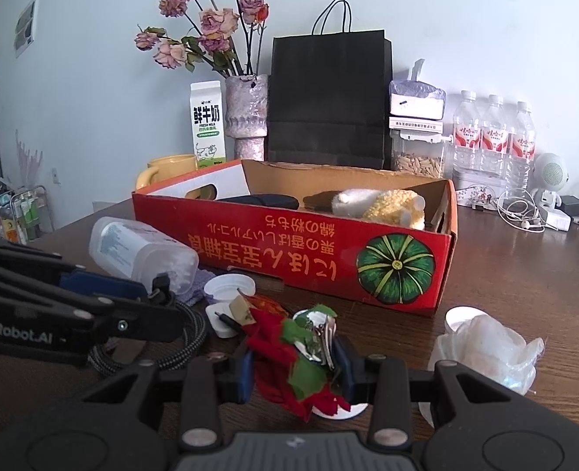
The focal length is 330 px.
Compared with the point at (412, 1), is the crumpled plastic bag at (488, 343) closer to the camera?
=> yes
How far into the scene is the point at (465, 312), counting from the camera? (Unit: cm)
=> 21.0 cm
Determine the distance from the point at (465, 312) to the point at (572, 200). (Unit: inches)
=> 22.6 in
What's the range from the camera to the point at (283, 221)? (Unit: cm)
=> 25.3 cm
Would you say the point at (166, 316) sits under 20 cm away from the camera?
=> yes
